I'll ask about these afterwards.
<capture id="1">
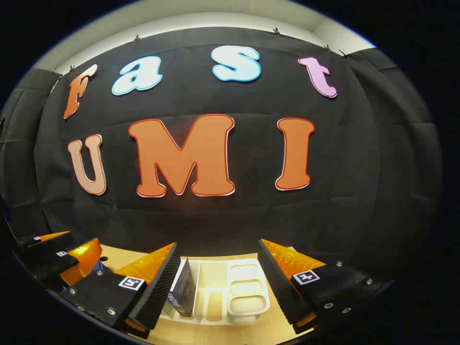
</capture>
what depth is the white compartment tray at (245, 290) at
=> ~12.1 inches
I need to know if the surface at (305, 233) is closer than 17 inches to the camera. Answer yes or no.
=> No
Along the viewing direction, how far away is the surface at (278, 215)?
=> ~22.9 inches
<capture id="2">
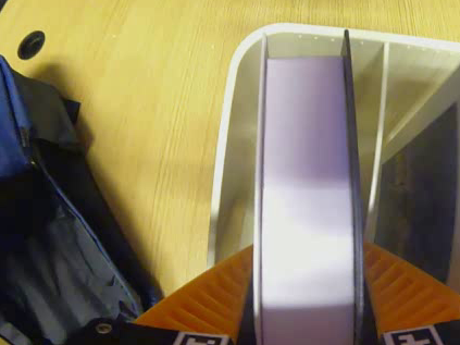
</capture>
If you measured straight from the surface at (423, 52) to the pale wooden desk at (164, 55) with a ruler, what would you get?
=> ~12.9 inches
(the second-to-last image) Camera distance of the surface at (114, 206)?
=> ~21.2 inches
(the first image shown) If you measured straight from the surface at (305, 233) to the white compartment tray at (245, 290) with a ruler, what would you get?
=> ~17.5 inches
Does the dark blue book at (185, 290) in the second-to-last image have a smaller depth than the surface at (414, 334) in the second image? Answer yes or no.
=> No
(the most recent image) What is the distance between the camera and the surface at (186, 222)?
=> ~14.3 inches
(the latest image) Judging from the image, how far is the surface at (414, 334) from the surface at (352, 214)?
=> ~2.2 inches
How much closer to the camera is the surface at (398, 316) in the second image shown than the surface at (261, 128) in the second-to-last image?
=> 16.1 inches
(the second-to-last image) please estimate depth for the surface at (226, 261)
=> ~15.7 inches
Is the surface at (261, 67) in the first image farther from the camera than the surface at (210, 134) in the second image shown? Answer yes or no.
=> Yes
